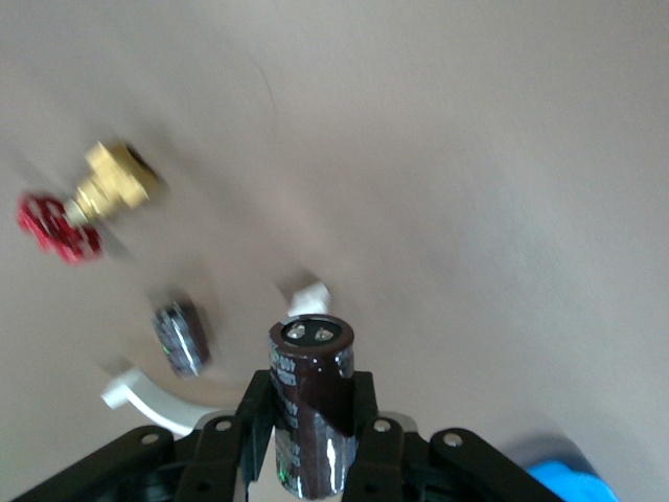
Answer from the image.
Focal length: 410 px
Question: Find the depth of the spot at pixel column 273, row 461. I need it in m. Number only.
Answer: 0.379

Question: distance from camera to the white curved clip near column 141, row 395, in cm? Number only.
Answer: 32.0

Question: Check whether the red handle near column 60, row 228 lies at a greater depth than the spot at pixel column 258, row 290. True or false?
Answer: False.

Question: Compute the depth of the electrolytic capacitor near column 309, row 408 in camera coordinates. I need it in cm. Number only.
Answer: 13.7

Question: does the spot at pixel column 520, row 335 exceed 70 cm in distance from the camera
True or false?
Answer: False.

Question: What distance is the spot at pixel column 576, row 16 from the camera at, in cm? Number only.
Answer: 21.8

